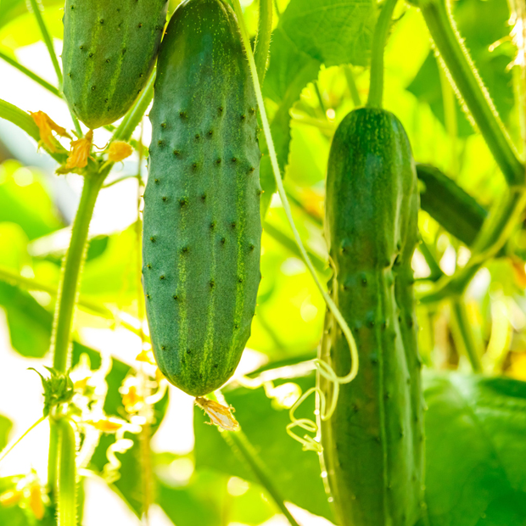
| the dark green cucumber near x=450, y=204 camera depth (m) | 0.496 |
